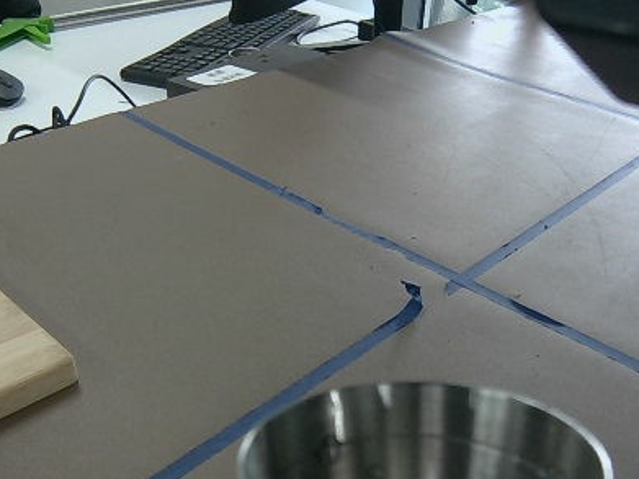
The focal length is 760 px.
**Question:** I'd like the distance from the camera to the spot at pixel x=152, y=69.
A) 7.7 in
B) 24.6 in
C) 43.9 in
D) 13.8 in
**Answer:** C

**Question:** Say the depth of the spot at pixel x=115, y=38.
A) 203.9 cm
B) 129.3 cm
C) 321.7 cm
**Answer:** B

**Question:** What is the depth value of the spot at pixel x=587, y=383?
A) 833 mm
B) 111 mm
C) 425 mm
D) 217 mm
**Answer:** C

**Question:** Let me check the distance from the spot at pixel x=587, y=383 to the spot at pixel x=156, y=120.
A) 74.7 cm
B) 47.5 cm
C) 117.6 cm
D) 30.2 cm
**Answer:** B

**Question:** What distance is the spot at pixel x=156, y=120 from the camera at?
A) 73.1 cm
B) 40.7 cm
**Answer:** A

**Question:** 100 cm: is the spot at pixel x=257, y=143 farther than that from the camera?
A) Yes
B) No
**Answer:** B

